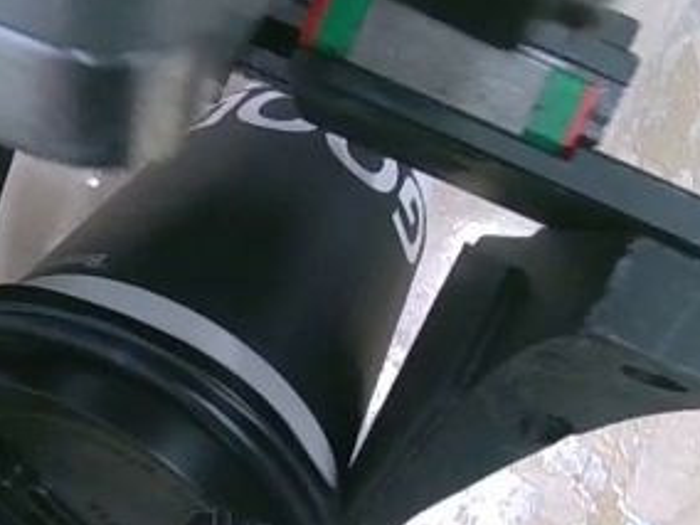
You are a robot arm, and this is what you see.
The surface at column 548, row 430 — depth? Around 14.0 centimeters.
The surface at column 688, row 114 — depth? Around 31.4 centimeters.
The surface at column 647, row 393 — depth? Around 11.7 centimeters.
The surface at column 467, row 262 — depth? Around 18.1 centimeters.
